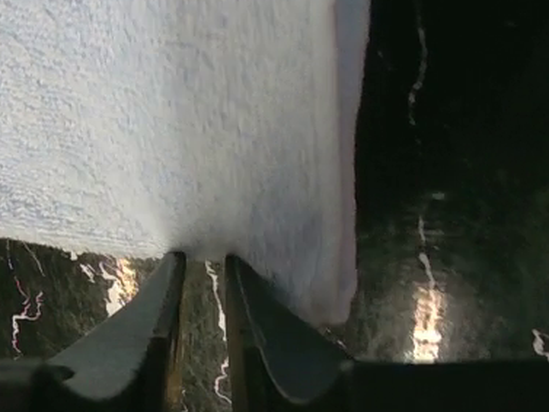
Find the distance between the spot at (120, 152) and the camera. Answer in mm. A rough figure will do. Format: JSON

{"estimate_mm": 138}

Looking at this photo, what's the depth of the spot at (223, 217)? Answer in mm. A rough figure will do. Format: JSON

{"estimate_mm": 139}

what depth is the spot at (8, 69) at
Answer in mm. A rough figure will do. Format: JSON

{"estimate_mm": 133}

